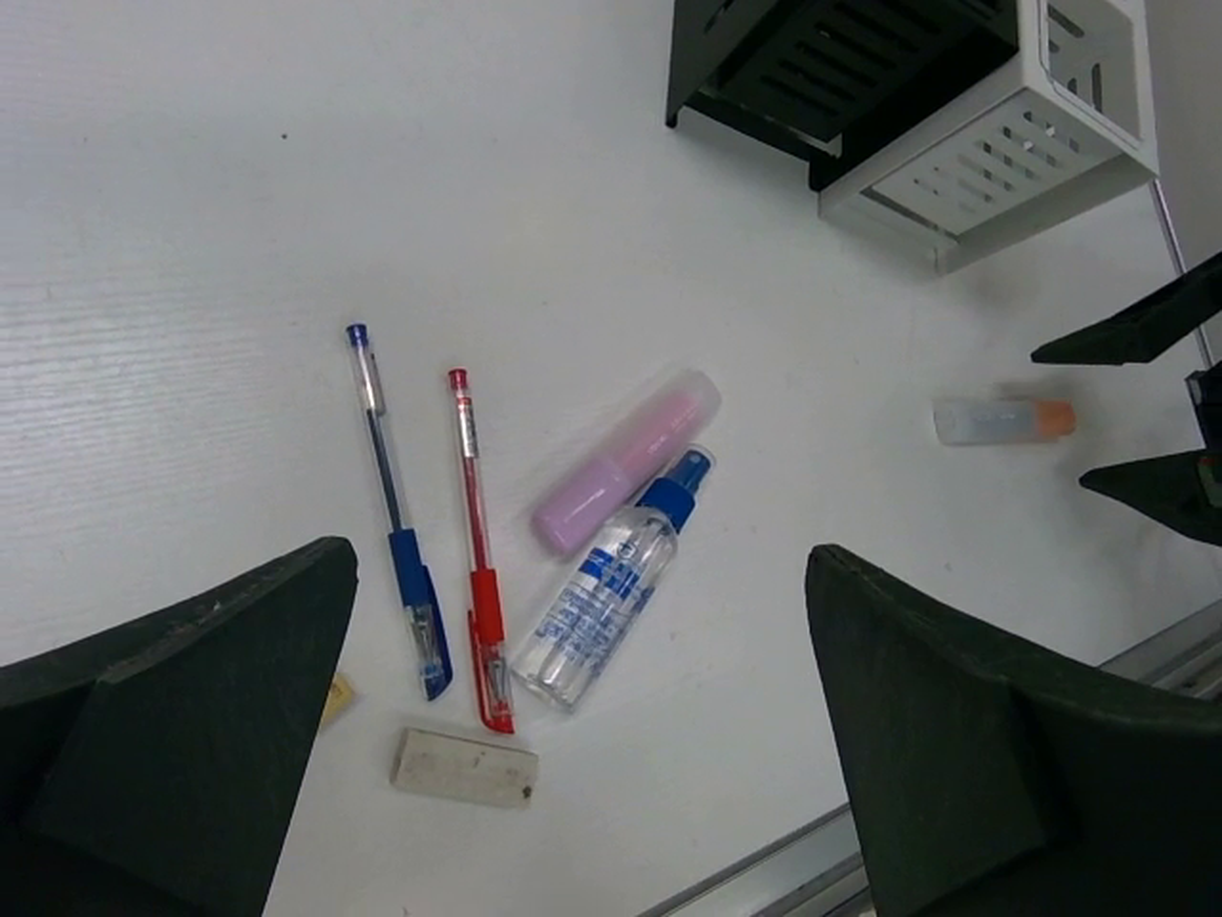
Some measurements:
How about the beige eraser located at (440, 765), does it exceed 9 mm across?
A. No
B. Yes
B
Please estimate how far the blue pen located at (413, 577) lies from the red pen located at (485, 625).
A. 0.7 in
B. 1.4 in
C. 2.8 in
B
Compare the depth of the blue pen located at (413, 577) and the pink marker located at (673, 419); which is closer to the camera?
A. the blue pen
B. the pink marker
A
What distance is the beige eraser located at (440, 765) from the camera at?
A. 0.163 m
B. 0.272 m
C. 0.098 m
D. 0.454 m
B
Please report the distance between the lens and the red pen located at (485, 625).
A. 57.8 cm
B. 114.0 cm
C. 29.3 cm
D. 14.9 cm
C
